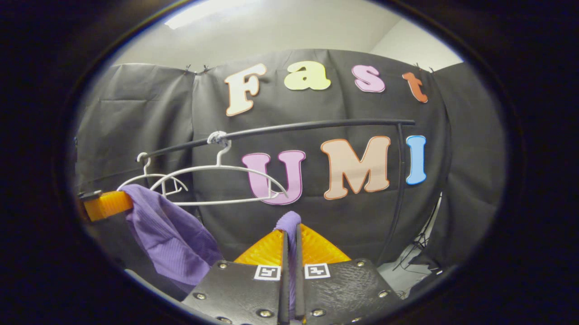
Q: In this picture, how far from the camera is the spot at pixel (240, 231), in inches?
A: Roughly 27.7in from the viewpoint.
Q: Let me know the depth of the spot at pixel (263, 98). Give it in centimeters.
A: It's roughly 67.4cm from the lens.
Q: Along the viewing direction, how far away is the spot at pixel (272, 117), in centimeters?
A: The camera is 67.6cm from the spot at pixel (272, 117).
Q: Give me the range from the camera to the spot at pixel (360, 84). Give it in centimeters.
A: It's 59.8cm away.
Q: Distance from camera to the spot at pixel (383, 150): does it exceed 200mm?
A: yes
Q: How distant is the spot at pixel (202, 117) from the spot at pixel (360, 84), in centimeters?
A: Roughly 92.1cm in a straight line.
